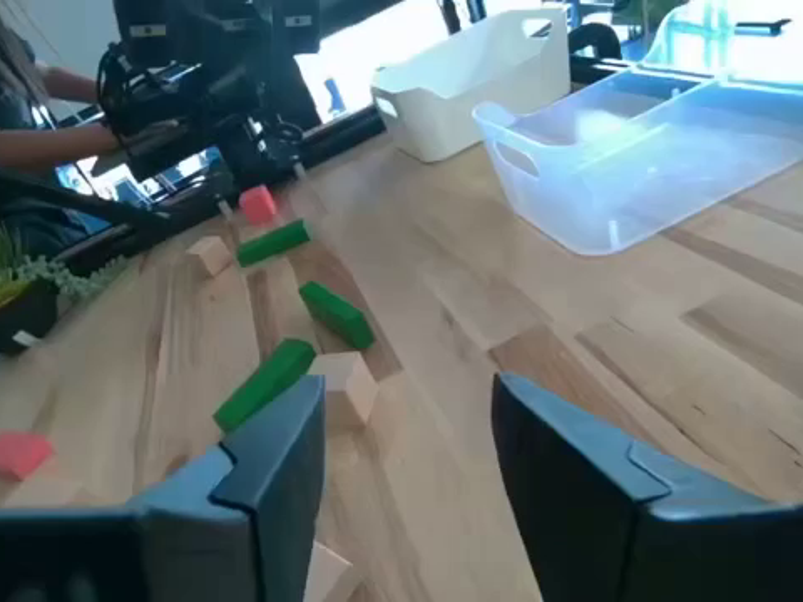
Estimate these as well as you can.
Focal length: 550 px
In this image, the red cube at pixel (x=12, y=454) sits on the gripper's left.
For the fingertips to be even with the red cube at pixel (x=12, y=454), the arm must advance 23.9 centimetres.
